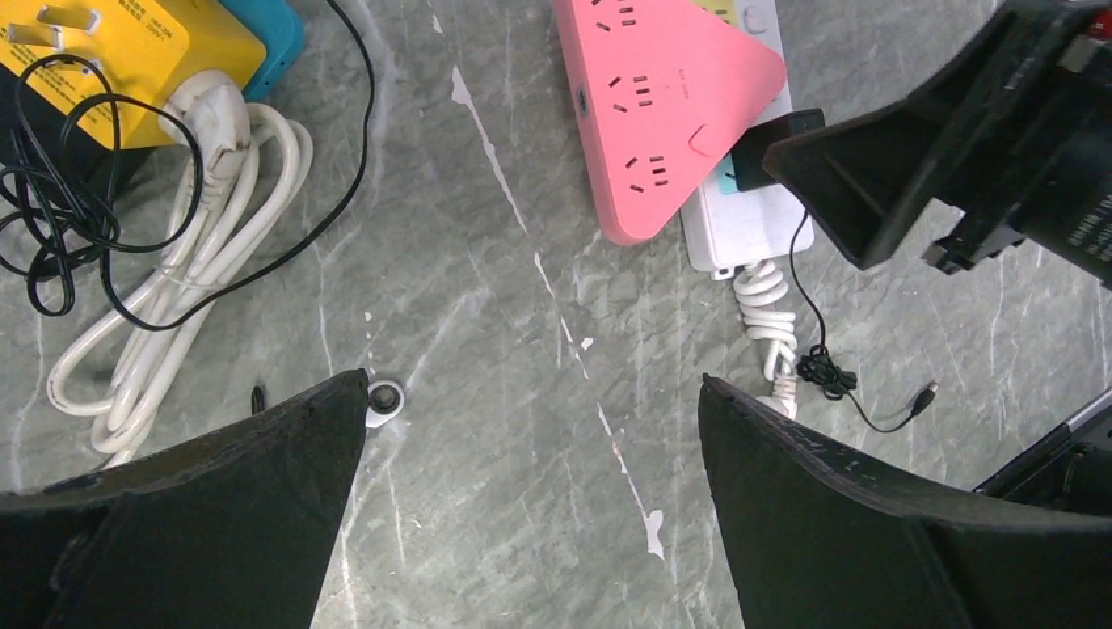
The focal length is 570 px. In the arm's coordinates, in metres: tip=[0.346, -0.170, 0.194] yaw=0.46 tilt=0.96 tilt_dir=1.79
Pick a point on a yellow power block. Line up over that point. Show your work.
Yellow power block: pixel (123, 45)
Spot straight below the gripper: (440, 357)
Gap right in the image ≈ -0.132 m
Gap up in the image ≈ 0.121 m
Image right, in the arm's axes = (cos(yaw), sin(yaw)) = (cos(0.46), sin(0.46)) = (0.896, 0.444)
Image up, in the arm's axes = (-sin(yaw), cos(yaw)) = (-0.444, 0.896)
Move = gap right × image right + gap up × image up = -0.132 × (0.896, 0.444) + 0.121 × (-0.444, 0.896) = (-0.172, 0.050) m
Target = tip + move = (0.346, -0.170) + (-0.172, 0.050) = (0.174, -0.120) m
Distance to move = √((-0.172)² + 0.050²) = 0.179 m
Lined up already (within 0.02 m)? 0.179 ≥ 0.02, so no
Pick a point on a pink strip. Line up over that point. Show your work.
Pink strip: pixel (662, 106)
Spot straight below the gripper: (440, 357)
Gap right in the image ≈ 0.104 m
Gap up in the image ≈ 0.135 m
Image right, in the arm's axes = (cos(yaw), sin(yaw)) = (cos(0.46), sin(0.46)) = (0.896, 0.444)
Image up, in the arm's axes = (-sin(yaw), cos(yaw)) = (-0.444, 0.896)
Move = gap right × image right + gap up × image up = 0.104 × (0.896, 0.444) + 0.135 × (-0.444, 0.896) = (0.033, 0.167) m
Target = tip + move = (0.346, -0.170) + (0.033, 0.167) = (0.379, -0.003) m
Distance to move = √(0.033² + 0.167²) = 0.170 m
Lined up already (within 0.02 m)? 0.170 ≥ 0.02, so no
